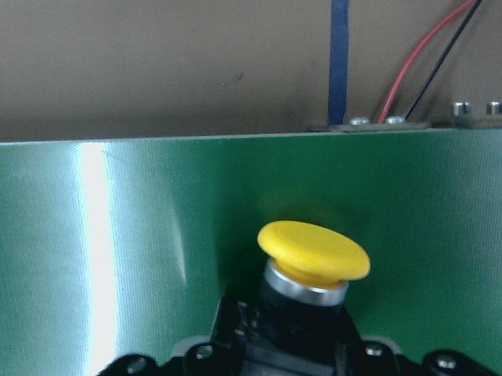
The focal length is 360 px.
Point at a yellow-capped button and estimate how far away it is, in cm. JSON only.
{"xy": [318, 258], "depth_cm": 13.1}
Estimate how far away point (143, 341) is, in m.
0.161
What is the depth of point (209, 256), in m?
0.154
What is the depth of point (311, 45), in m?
0.204
